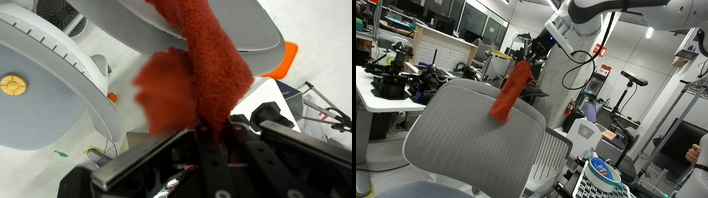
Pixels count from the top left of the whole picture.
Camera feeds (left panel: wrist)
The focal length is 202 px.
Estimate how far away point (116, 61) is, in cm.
121.3
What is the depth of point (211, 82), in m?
0.14
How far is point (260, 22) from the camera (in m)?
0.38
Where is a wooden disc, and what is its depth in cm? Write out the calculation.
Position in the image: (13, 84)
Opposite edges: (13, 74), (13, 95)
Size in pixels = 95 − 74 = 21 px
Real size ≈ 7.3 cm
Depth = focal length × real size ÷ size in pixels = 202 × 7.3 ÷ 21 = 70.2 cm
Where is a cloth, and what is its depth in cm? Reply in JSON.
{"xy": [211, 63], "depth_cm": 14.6}
